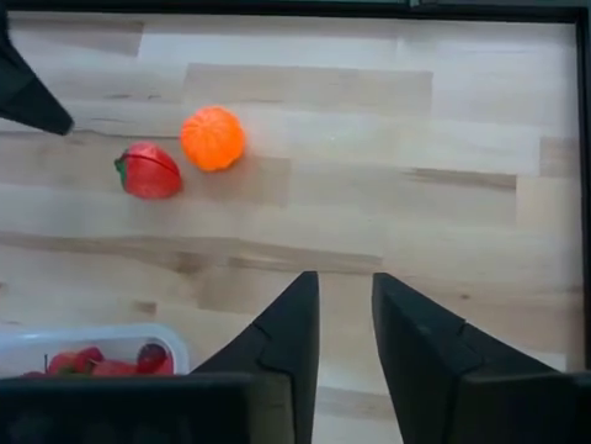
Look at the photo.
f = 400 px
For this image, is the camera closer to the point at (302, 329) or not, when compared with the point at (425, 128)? Yes.
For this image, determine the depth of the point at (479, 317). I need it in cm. Roughly 28.9 cm.
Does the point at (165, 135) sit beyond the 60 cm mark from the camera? No.
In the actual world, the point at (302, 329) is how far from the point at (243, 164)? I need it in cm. Roughly 28.9 cm.
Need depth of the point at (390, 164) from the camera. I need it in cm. Roughly 32.7 cm.
